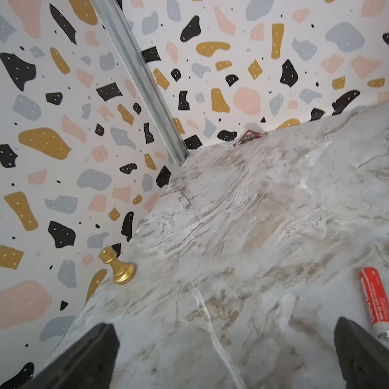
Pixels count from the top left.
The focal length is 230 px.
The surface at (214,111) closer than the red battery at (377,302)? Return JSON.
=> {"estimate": false}
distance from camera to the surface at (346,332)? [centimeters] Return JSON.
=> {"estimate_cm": 7.6}
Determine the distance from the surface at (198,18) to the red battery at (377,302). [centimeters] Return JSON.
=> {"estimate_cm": 48.1}
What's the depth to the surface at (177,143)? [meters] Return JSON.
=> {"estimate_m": 0.578}
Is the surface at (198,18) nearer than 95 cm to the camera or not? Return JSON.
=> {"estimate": true}
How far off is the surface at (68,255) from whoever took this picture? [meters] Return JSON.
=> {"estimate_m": 0.371}
